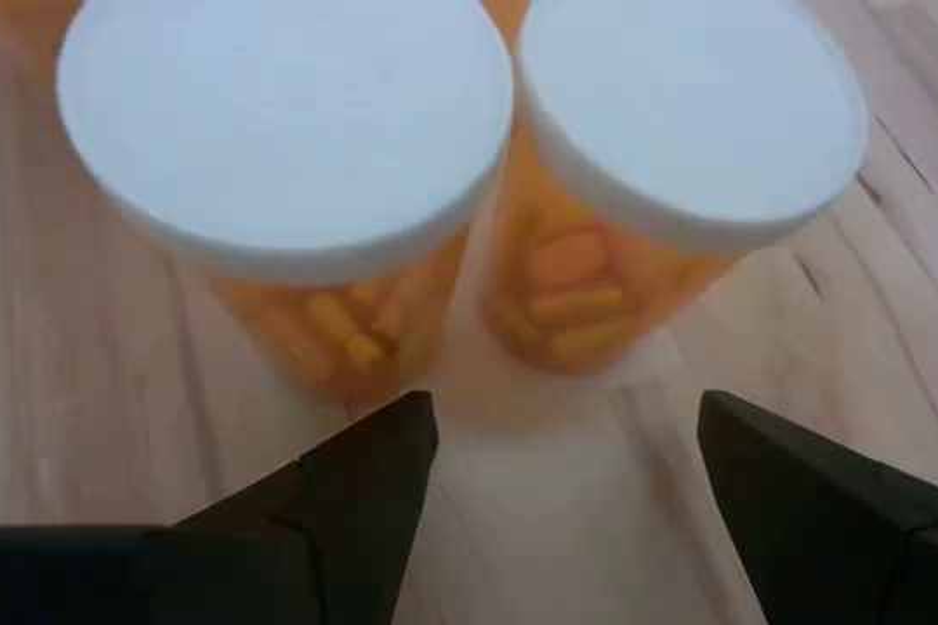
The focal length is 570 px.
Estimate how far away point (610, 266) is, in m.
0.074
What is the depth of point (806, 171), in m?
0.063
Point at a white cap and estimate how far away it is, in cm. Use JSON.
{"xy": [289, 124], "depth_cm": 5.3}
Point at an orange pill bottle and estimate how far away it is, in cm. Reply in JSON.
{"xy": [693, 122], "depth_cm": 6.3}
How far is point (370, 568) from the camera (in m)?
0.075
